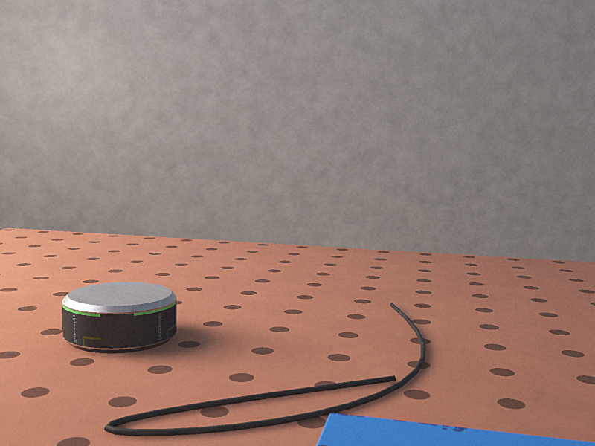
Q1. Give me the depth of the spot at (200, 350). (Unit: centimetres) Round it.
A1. 50 cm

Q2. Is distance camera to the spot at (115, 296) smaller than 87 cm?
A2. yep

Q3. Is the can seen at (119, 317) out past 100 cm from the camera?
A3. nope

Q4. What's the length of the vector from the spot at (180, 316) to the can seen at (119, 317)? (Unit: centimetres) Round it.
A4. 11 cm

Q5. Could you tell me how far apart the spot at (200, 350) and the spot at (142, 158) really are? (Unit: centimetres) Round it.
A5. 245 cm

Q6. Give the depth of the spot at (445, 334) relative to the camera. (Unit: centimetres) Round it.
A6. 56 cm

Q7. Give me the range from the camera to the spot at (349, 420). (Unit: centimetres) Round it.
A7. 28 cm

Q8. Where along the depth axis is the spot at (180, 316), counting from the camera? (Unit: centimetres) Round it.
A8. 59 cm

